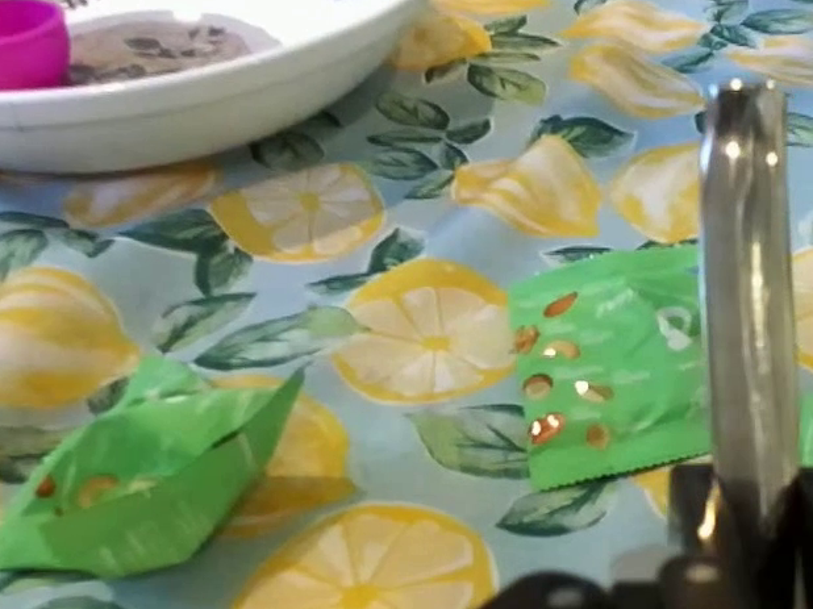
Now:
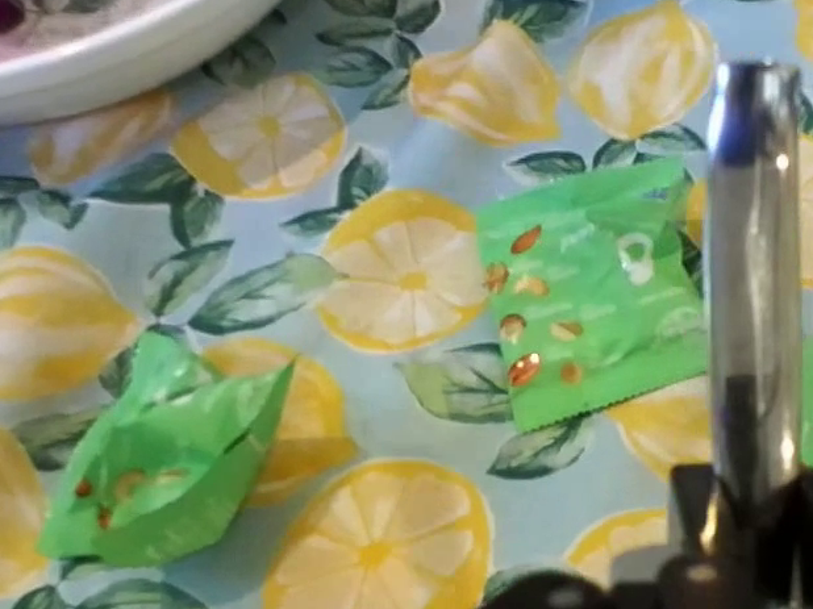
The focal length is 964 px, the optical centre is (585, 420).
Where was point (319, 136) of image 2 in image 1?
[357, 215]
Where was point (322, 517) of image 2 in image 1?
[305, 553]
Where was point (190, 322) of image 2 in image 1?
[195, 360]
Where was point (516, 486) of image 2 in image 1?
[527, 542]
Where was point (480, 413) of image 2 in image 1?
[495, 468]
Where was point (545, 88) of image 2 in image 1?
[587, 194]
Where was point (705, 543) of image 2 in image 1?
on the gripper
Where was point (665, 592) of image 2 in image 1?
on the gripper
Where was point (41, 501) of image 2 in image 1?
out of view
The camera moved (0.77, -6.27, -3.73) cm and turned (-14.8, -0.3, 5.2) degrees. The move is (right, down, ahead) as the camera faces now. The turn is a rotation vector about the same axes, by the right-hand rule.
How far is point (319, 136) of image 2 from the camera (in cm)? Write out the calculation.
Match in image 1: (357, 215)
Lens distortion: small
With the camera's turn undone = (357, 215) rotated by (14.8, 0.3, -5.2) degrees = (310, -42)
Shift in y = -42 - 136 = -178 px
Pixels from centre = -42 - 420 = -462 px
Depth = (focal length * move down - pixels from centre * move ahead) / shift = (964 * (-6.27) - (-462) * (-3.73)) / (-178) = (-6044.28 - 1723.26) / (-178) = -7767.54 / (-178) = 43.6 cm
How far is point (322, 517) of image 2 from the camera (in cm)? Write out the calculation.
Match in image 1: (305, 553)
Lens distortion: small
With the camera's turn undone = (305, 553) rotated by (14.8, 0.3, -5.2) degrees = (314, 327)
Shift in y = 327 - 517 = -190 px
Pixels from centre = 327 - 420 = -93 px
Depth = (focal length * move down - pixels from centre * move ahead) / shift = (964 * (-6.27) - (-93) * (-3.73)) / (-190) = (-6044.28 - 346.89) / (-190) = -6391.17 / (-190) = 33.6 cm
